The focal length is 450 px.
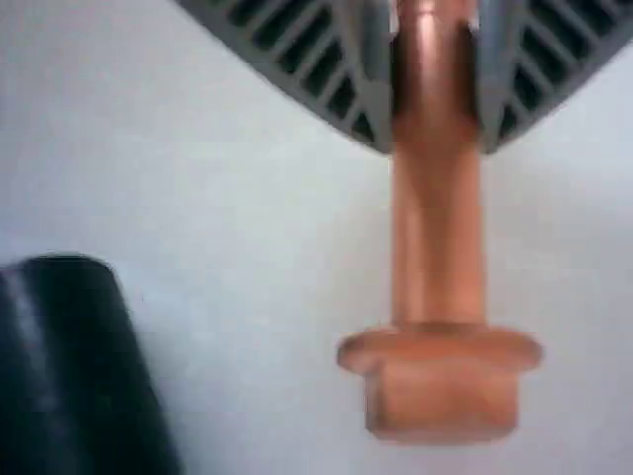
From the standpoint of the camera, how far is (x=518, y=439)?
0.603 ft

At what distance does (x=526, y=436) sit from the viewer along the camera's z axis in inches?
7.22

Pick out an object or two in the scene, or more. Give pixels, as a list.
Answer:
- copper-coloured metal bolt (434, 297)
